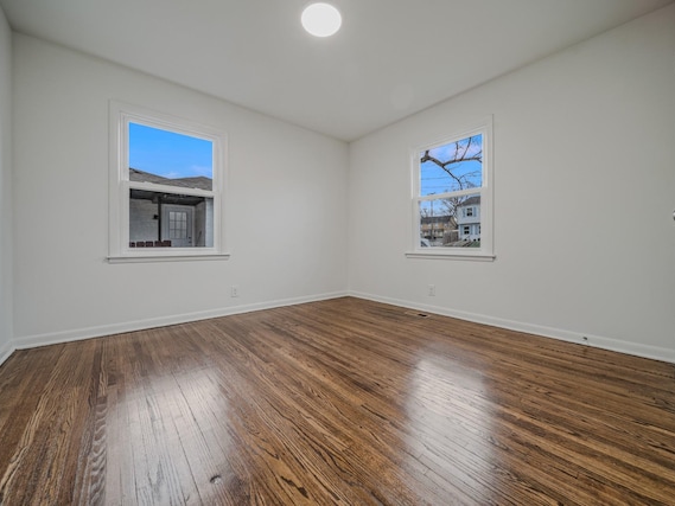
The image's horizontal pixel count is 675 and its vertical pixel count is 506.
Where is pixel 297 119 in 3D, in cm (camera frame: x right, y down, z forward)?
(-56, -186, 402)

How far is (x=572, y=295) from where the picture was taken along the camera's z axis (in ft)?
8.32

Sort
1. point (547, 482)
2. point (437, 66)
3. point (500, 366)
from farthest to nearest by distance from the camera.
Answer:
point (437, 66)
point (500, 366)
point (547, 482)

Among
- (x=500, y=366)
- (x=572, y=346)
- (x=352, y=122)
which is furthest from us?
(x=352, y=122)

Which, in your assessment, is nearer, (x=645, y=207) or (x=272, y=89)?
(x=645, y=207)

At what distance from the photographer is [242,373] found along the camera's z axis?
1940 mm

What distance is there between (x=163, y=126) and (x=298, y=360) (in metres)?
2.85

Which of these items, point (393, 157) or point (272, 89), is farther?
point (393, 157)

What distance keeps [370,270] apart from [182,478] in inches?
145

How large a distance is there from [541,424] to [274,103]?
3881 mm

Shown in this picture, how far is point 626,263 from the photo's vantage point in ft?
7.46

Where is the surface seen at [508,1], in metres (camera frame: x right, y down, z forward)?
(1.24, -1.82, 2.09)

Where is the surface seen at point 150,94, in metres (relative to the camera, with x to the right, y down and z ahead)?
(-1.93, -1.64, 3.01)

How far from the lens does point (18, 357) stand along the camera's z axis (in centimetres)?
224

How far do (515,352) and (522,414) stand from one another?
3.17 feet

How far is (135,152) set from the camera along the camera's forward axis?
2987 mm

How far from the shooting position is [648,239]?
86.2 inches

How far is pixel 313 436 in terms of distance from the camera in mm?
1298

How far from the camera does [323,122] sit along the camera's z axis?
4150 mm

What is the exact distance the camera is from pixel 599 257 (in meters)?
2.39

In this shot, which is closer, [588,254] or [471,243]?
[588,254]

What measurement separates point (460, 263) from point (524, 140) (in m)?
1.40

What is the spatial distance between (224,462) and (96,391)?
113 cm
